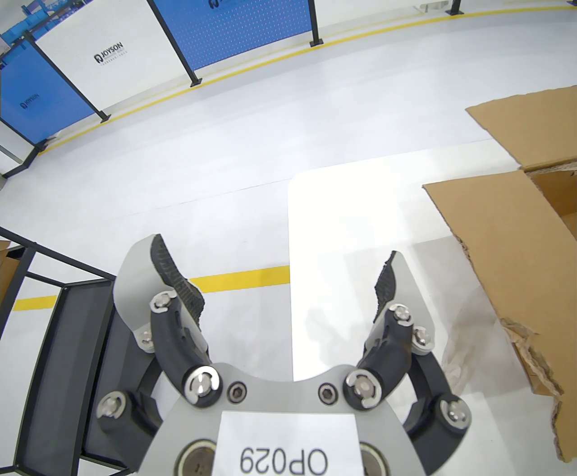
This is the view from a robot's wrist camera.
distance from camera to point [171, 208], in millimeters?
1507 mm

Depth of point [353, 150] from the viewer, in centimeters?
135.3 cm

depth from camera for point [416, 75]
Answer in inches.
60.9 in

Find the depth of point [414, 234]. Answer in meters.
0.372 m

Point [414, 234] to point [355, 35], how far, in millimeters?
2737 mm

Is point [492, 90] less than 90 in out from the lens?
yes

